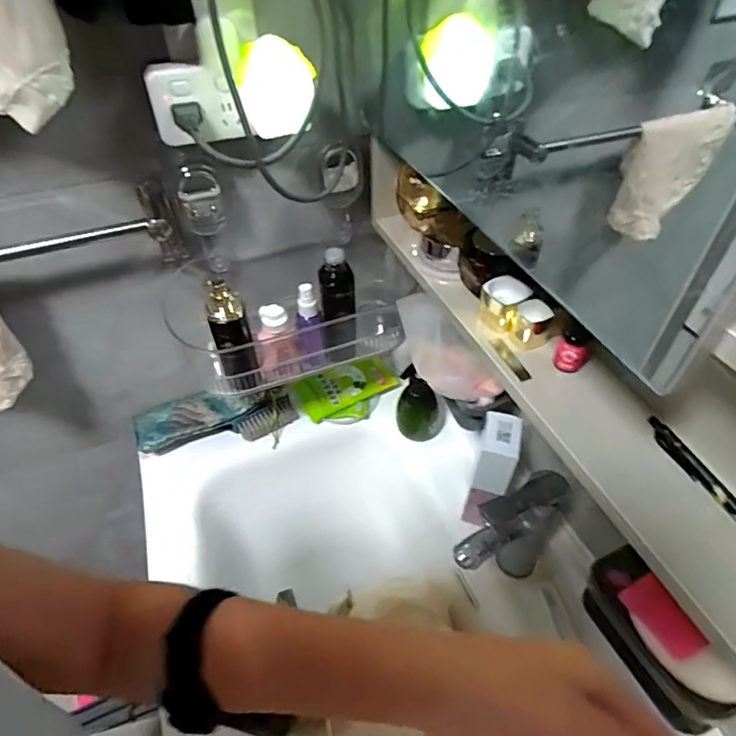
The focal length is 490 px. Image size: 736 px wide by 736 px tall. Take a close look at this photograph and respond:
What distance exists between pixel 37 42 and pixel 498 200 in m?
0.56

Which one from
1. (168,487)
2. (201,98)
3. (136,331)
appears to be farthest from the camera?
(168,487)

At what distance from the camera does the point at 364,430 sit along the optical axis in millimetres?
782

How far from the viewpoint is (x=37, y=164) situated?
0.49m

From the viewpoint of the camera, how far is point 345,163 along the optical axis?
574 mm

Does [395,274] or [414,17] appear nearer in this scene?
[414,17]

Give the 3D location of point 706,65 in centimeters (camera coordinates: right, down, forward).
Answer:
(50.4, -45.0, 73.4)

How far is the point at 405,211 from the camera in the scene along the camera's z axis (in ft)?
2.00

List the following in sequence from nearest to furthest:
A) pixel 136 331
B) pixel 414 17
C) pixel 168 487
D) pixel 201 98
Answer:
pixel 201 98, pixel 414 17, pixel 136 331, pixel 168 487

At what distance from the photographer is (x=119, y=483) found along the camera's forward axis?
80.9cm

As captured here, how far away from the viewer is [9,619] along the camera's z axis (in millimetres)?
268

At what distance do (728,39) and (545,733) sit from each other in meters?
0.92

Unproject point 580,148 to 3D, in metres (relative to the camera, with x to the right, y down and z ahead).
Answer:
(0.303, -0.313, 0.703)

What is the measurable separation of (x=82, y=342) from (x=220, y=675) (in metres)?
0.49

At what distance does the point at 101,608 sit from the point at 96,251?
0.41 m

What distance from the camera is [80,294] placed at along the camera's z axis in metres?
0.58

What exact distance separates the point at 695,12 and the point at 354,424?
0.74m

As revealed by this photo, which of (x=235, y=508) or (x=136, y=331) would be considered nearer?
(x=136, y=331)

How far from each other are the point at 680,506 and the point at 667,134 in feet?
1.87

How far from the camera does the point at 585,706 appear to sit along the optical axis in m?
0.21

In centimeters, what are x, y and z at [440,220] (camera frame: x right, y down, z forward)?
(8.4, -17.1, 57.2)

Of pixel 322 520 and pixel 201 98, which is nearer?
pixel 201 98

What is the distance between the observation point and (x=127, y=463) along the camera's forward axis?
791 millimetres
